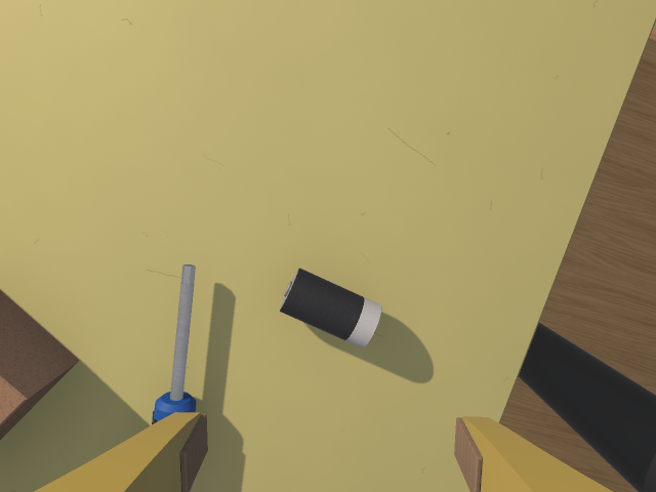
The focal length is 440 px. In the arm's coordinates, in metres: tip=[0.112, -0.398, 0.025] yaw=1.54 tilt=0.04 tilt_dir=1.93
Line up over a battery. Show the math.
Battery: at (331, 308)
Where the gripper would land: (323, 304)
Error right in the picture ≈ 0.004 m
Error up in the picture ≈ -0.002 m
Picture right, in the arm's axes = (cos(yaw), sin(yaw)) = (cos(1.54), sin(1.54)) = (0.031, 1.000)
Picture up, in the arm's axes = (-sin(yaw), cos(yaw)) = (-1.000, 0.031)
Move = error right × picture right + error up × picture up = 0.004 × (0.031, 1.000) + (-0.002) × (-1.000, 0.031) = (0.002, 0.004) m
New position = tip + move = (0.112, -0.398) + (0.002, 0.004) = (0.114, -0.394) m
Length of the move = √(0.002² + 0.004²) = 0.004 m
Lined up before moving (within 0.02 m)? 0.004 < 0.02, so yes
